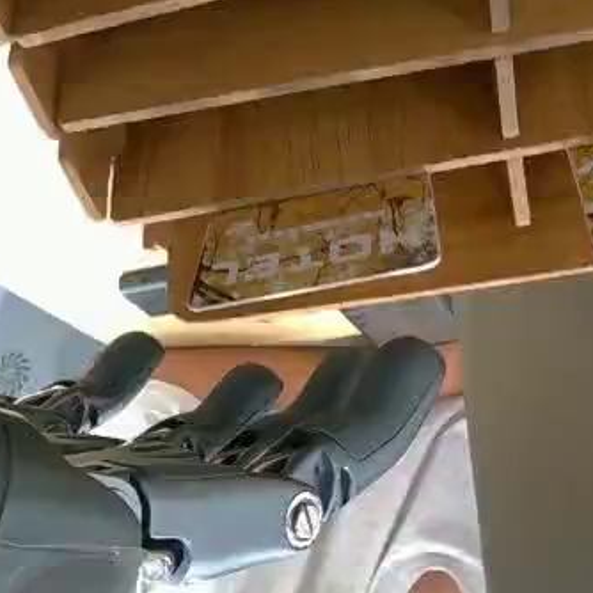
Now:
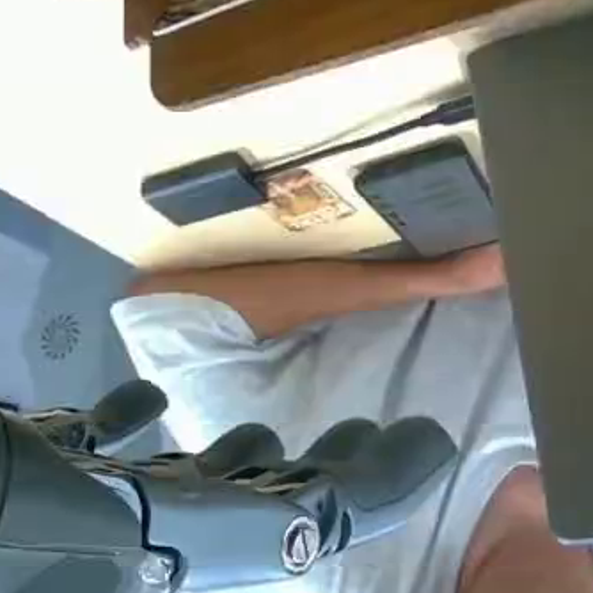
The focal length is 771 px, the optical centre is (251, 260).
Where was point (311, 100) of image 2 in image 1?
hidden
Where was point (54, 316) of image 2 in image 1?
[5, 353]
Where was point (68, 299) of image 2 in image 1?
[17, 342]
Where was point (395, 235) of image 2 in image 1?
[355, 329]
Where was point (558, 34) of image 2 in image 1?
hidden
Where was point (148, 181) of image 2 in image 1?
[126, 276]
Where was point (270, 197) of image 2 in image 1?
hidden
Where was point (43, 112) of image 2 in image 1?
[30, 216]
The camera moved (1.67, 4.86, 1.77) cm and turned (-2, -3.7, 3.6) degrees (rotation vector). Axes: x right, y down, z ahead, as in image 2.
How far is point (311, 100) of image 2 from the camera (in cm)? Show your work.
Same point in image 1: hidden, so can't triangulate
Estimated depth ≈ 43.8 cm
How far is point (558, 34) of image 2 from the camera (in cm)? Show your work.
Same point in image 1: hidden, so can't triangulate
Estimated depth ≈ 36.0 cm
